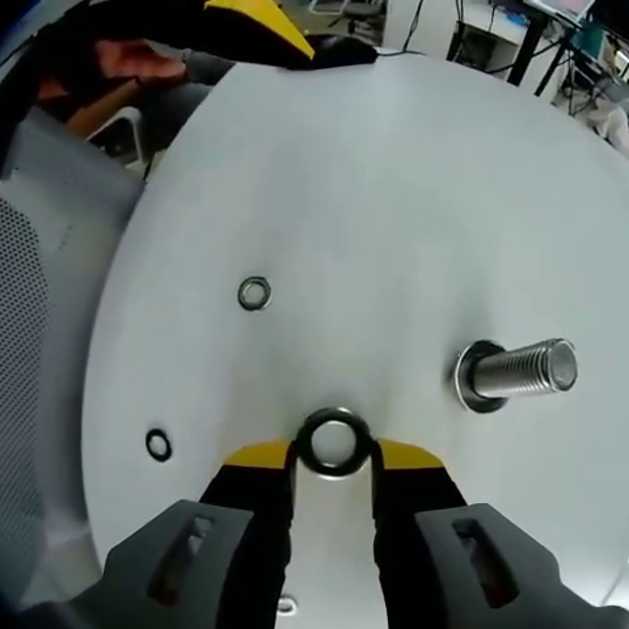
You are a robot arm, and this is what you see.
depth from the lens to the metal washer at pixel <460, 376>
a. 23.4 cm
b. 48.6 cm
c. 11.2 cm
c

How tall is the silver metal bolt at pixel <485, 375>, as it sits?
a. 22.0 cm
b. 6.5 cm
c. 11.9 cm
b

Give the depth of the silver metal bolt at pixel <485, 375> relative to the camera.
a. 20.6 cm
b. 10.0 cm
b

